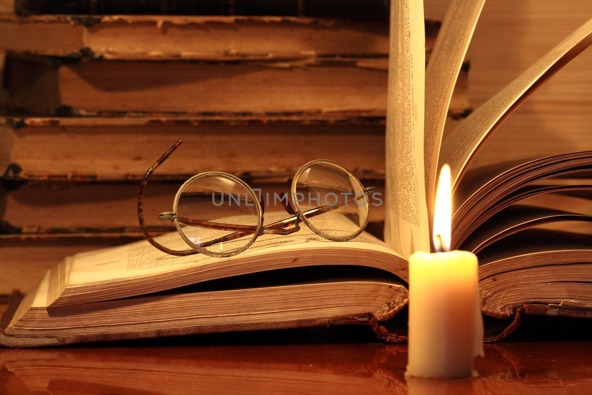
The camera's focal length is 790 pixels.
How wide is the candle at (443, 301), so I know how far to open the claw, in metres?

Roughly 0.022 meters.

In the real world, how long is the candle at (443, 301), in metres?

Roughly 0.068 meters.

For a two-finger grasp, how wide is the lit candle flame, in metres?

Roughly 0.006 meters.

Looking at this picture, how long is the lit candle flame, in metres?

Roughly 0.028 meters.

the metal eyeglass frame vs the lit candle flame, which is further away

The metal eyeglass frame.

